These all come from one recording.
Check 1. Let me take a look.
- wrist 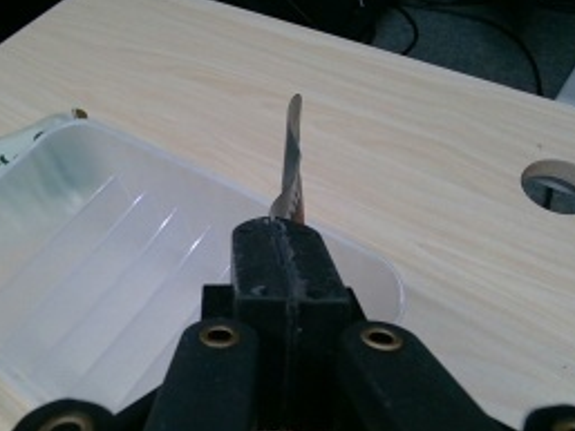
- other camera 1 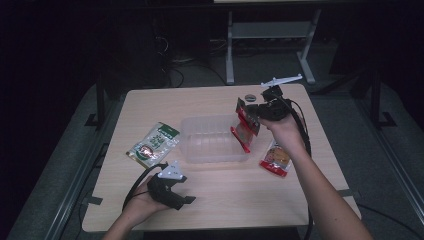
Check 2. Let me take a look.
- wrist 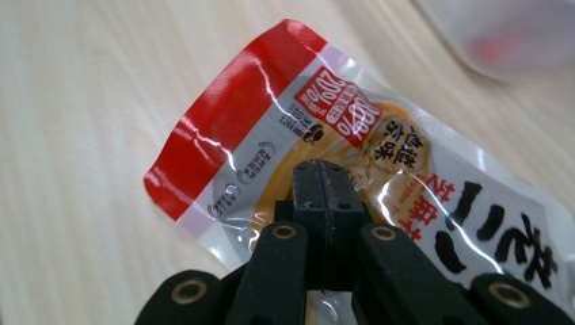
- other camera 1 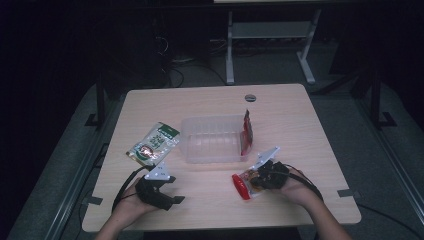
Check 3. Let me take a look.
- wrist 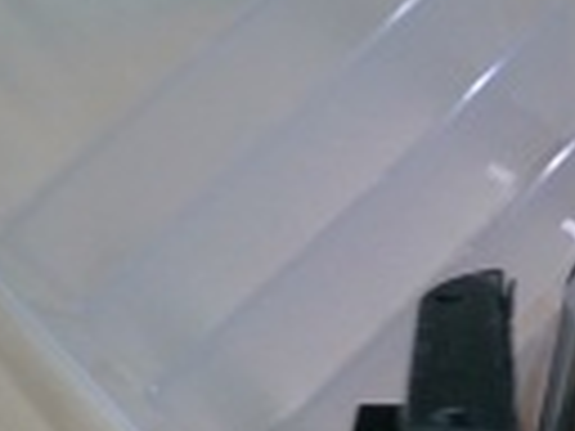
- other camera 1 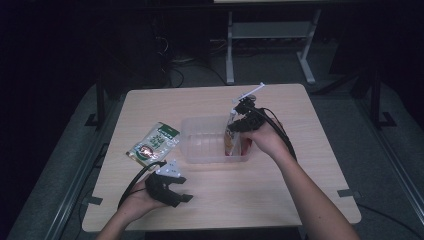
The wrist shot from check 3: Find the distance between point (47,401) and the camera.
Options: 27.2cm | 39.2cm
27.2cm
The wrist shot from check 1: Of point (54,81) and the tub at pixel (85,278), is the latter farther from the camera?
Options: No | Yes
No
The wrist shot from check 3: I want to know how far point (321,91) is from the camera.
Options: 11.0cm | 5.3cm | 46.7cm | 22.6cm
22.6cm
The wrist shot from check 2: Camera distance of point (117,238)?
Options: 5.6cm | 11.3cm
11.3cm
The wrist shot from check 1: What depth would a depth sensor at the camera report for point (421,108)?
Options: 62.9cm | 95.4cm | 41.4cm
41.4cm
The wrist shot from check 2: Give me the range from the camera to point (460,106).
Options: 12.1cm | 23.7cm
12.1cm
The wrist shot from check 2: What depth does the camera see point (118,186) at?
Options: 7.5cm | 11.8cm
11.8cm
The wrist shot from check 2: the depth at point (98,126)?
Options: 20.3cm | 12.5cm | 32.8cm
12.5cm
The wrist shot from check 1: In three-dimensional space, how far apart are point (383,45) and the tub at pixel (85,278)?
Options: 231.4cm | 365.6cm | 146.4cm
146.4cm
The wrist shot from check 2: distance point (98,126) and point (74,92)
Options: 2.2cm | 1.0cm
2.2cm
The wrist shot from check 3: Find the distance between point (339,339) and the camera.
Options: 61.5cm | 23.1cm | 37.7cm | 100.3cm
23.1cm
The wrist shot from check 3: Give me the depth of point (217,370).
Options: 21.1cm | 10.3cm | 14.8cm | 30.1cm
21.1cm
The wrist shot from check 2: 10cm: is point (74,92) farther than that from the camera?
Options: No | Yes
Yes
